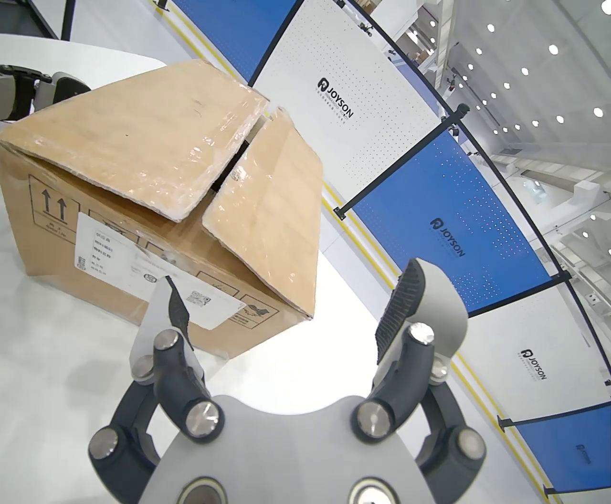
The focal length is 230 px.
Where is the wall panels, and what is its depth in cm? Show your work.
Pixel: (334, 62)
Edges: (284, 32), (393, 162)
Apparent size = √((393 - 284)² + (162 - 32)²) = 170 px
True size ≈ 141.2 cm
Depth = focal length · true size / apparent size = 230 · 141.2 / 170 = 191.0 cm
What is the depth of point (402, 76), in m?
1.651
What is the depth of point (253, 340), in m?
0.258
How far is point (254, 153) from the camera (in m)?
0.260
